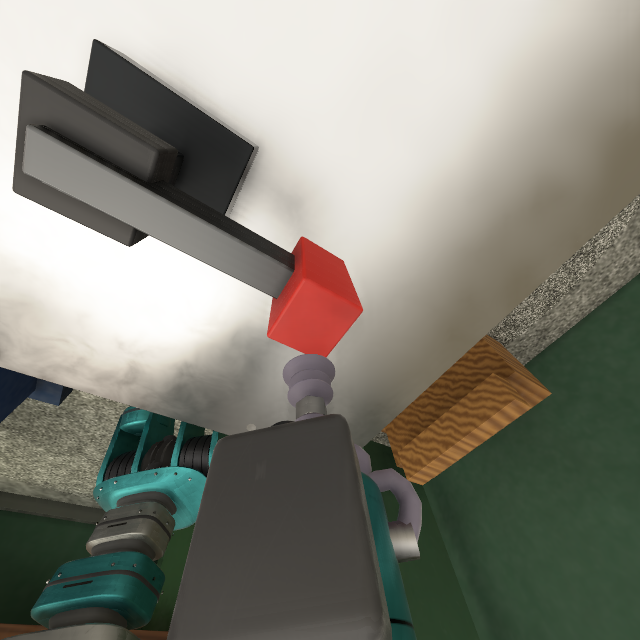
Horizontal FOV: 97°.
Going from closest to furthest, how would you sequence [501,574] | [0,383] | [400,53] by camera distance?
[400,53] → [0,383] → [501,574]

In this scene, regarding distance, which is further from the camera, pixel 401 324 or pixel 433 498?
pixel 433 498

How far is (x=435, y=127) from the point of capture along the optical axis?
283 millimetres

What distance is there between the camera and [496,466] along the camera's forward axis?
156.7 centimetres

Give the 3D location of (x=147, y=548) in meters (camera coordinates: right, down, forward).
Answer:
(-0.296, 0.392, 0.482)

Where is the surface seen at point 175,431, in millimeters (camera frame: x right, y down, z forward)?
(-908, 701, 1764)

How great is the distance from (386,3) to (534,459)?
6.101ft

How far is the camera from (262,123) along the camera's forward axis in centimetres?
27.1

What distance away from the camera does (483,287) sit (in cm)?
38.6

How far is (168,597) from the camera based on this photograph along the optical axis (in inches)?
74.44

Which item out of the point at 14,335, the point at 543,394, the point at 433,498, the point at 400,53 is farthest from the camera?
the point at 433,498

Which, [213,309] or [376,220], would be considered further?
[213,309]

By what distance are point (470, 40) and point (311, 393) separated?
33.9 centimetres

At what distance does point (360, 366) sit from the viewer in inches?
17.61

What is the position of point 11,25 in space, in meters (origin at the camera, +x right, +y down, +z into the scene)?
(-0.248, -0.237, 0.226)

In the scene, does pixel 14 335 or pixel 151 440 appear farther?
pixel 151 440

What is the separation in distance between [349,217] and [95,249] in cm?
29.5

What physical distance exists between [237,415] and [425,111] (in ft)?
1.618

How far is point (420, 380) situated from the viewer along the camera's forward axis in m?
0.474

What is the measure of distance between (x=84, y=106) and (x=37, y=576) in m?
2.954

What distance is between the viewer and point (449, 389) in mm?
1388

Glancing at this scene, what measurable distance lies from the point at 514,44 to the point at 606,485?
1.672 m

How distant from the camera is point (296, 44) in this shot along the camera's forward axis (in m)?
0.244
